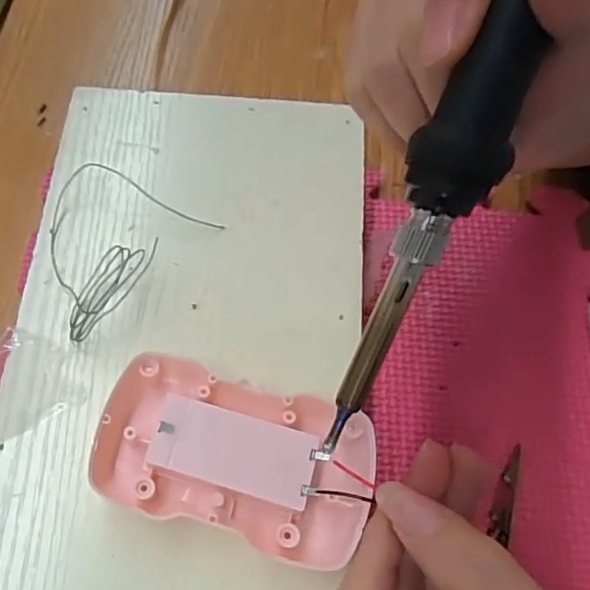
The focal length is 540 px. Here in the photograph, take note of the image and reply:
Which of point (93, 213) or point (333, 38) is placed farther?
point (333, 38)

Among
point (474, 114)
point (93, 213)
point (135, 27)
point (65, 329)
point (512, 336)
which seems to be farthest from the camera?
point (135, 27)

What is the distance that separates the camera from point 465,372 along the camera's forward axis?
26.7cm

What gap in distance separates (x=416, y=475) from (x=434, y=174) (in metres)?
0.09

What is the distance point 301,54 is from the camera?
0.36m

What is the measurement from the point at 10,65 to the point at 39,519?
27.6 centimetres

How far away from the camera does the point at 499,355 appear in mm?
273

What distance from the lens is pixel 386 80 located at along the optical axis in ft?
0.55

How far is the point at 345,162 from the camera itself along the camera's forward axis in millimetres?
251

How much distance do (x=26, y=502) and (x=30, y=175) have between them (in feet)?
0.62

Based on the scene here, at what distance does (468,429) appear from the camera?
0.25 meters

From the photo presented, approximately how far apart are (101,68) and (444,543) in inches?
12.24

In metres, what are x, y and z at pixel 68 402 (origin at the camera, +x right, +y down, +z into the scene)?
(-0.082, 0.039, 0.180)

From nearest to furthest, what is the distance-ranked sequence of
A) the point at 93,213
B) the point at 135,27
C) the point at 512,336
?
the point at 93,213 < the point at 512,336 < the point at 135,27

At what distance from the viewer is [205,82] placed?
0.34 metres

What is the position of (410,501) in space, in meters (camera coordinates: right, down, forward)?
(0.032, 0.061, 0.160)

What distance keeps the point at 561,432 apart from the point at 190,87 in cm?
26.8

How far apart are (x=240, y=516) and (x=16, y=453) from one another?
0.08 metres

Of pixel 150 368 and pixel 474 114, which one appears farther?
pixel 150 368

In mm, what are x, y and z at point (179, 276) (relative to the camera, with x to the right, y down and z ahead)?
(-47, -7, 214)

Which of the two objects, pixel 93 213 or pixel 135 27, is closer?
pixel 93 213

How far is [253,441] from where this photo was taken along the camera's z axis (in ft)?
0.56

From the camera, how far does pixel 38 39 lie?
324 millimetres
